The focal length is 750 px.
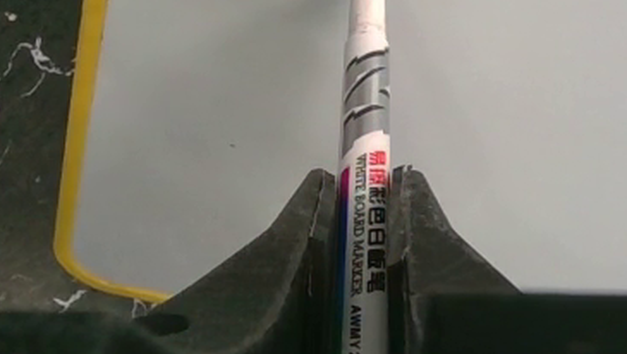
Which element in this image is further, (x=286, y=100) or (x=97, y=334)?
(x=286, y=100)

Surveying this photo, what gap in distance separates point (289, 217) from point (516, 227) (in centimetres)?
18.4

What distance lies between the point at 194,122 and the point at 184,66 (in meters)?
0.024

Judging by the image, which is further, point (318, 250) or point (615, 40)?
point (615, 40)

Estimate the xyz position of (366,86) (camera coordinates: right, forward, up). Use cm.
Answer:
(1.1, 15.4, 1.9)

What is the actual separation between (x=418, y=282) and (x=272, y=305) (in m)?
0.017

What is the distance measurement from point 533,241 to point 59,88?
210mm

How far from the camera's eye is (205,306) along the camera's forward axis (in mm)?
82

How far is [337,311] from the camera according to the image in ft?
0.400

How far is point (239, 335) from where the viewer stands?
7.1cm

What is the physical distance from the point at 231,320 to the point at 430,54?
0.156 meters

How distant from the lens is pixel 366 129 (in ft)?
0.483

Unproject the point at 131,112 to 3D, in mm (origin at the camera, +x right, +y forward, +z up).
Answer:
(-58, 247, 21)

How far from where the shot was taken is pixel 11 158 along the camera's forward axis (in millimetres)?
331

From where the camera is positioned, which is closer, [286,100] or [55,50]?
[286,100]

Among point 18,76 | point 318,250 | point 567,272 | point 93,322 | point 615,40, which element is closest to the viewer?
point 93,322

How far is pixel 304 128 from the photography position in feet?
0.810

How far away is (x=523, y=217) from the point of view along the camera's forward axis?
10.88 inches

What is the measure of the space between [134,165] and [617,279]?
196 millimetres

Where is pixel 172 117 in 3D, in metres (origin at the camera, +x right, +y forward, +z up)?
(-0.045, 0.248, 0.020)

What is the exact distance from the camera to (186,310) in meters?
0.082

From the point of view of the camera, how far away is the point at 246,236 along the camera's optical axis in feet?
0.962

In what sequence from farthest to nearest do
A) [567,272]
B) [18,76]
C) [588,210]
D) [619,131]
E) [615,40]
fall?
[18,76] > [567,272] > [588,210] > [619,131] > [615,40]
